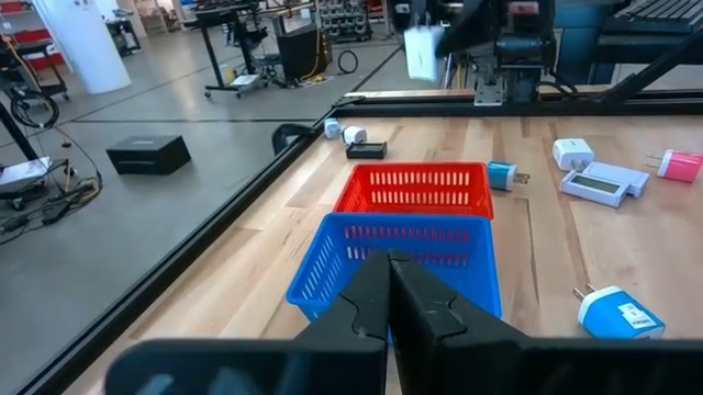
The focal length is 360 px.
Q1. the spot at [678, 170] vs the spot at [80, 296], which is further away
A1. the spot at [80, 296]

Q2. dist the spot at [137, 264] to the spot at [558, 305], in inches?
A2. approx. 73.4 inches

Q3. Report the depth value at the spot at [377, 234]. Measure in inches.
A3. approx. 13.6 inches

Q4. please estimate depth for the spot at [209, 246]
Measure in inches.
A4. approx. 16.9 inches

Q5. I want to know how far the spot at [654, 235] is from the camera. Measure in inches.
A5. approx. 13.7 inches

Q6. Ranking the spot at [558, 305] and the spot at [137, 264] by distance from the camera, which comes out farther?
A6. the spot at [137, 264]

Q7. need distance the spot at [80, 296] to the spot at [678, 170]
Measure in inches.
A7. approx. 79.2 inches

